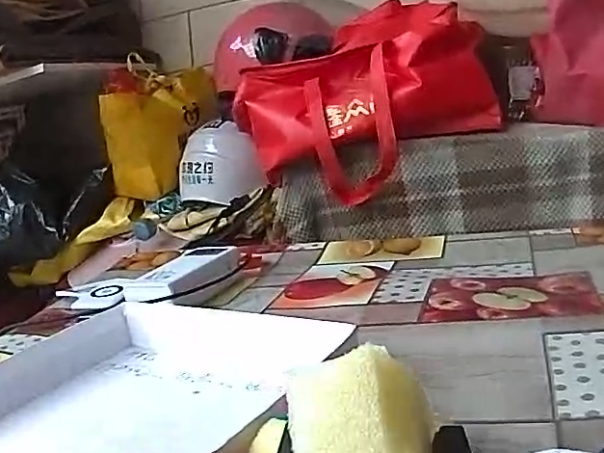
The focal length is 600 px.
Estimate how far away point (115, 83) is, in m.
1.01
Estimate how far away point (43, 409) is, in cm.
40.6
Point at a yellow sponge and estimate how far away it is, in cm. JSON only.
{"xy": [361, 419], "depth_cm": 9.9}
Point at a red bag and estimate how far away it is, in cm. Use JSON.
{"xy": [405, 71], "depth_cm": 82.0}
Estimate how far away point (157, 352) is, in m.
0.50
